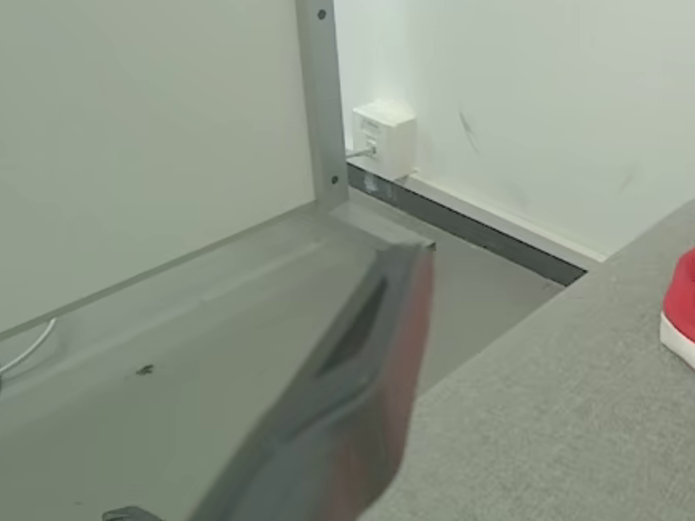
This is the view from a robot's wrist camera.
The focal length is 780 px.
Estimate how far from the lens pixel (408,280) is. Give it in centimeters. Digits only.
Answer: 9.9
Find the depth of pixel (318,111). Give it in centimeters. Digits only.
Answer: 99.7
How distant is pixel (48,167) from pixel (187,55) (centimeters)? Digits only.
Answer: 18.0
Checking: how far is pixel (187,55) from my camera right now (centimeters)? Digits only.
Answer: 89.6
